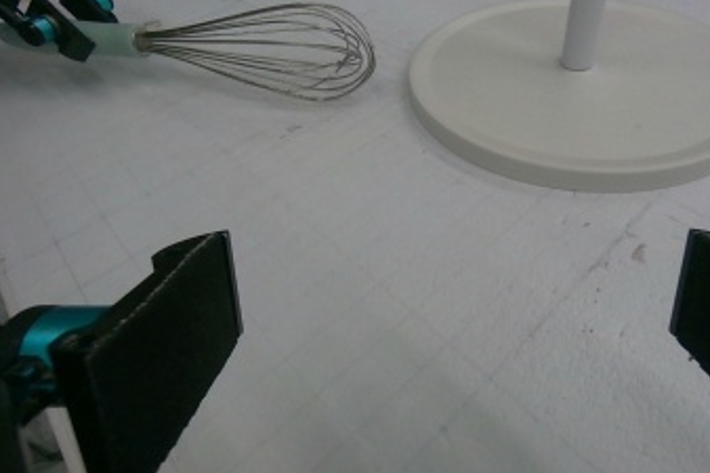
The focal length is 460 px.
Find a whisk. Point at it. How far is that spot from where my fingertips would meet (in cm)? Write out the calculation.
Where the fingertips would meet: pixel (441, 255), depth ≈ 11.2 cm
Whisk: pixel (293, 47), depth ≈ 35.2 cm
Ahead = object depth − fingertip depth = 35.2 − 11.2 = 24.0 cm
Right of the fingertips ≈ -9.5 cm
Down from the fingertips ≈ -14.7 cm
Straight-line distance = √(ahead² + right² + down²) = √(24.0² + (-9.5)² + (-14.7)²) = 29.7 cm
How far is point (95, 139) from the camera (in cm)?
28.5
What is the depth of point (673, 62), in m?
0.274
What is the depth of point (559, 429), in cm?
14.7
